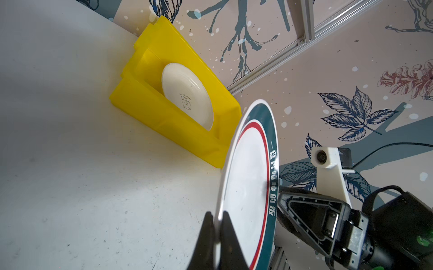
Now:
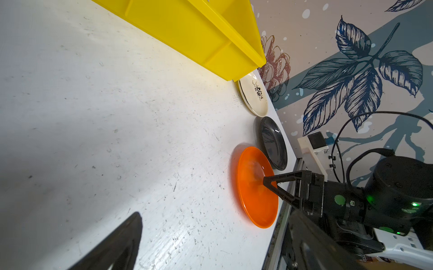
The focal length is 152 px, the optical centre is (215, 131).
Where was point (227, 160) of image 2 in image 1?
hidden
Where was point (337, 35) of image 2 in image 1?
[306, 145]
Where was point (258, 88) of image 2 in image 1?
hidden
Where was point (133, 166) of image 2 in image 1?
[129, 243]
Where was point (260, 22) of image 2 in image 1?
hidden
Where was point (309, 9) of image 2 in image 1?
[285, 122]
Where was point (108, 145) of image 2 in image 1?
[118, 223]
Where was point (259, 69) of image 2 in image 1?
hidden
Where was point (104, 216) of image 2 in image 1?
out of view
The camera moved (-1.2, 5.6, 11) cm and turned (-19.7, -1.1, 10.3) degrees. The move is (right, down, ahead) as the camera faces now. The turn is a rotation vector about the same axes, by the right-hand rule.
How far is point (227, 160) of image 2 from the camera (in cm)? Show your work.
Match in image 1: hidden, so can't triangulate
Estimated depth ≈ 29.2 cm
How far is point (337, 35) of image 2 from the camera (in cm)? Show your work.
Match in image 1: (306, 145)
Lens distortion: small, but non-square pixels can throw off triangulation
Estimated depth ≈ 46.7 cm
